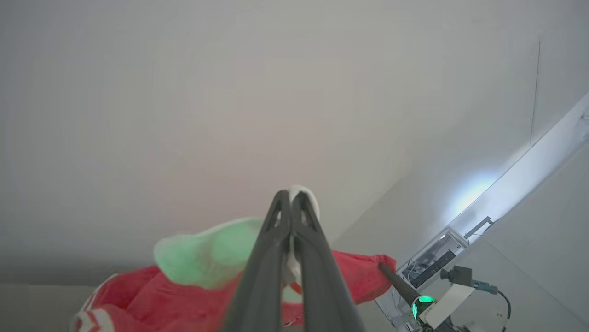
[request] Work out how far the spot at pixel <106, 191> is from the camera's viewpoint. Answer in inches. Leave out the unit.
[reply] 11.8
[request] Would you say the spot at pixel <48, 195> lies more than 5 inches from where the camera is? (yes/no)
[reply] Yes
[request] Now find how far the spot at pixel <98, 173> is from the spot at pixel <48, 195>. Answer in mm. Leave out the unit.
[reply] 68
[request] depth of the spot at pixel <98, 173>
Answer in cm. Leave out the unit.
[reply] 28.4
